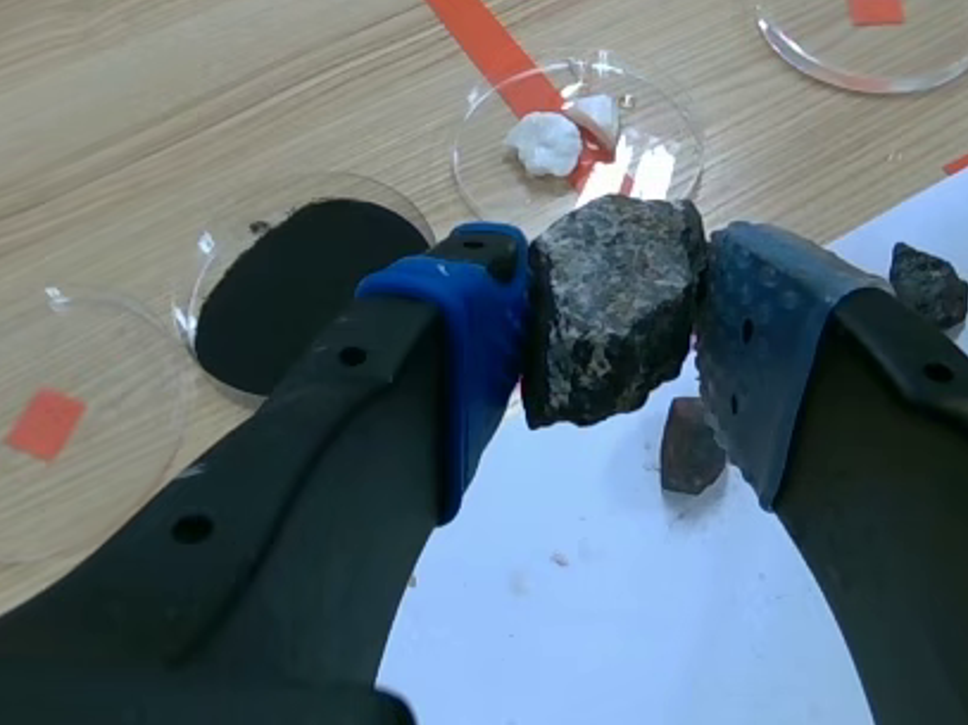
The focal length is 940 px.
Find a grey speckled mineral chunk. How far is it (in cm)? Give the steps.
Location: (621, 265)
Edges: (608, 417), (621, 198)
Span in the image = √((621 - 608)² + (417 - 198)²) = 219 px
Real span ≈ 3.4 cm
Distance from the camera = focal length × real span / span in the image = 940 × 3.4 / 219 = 14.6 cm
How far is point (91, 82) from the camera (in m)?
0.368
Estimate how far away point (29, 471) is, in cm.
27.5
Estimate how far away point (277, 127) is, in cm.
34.9
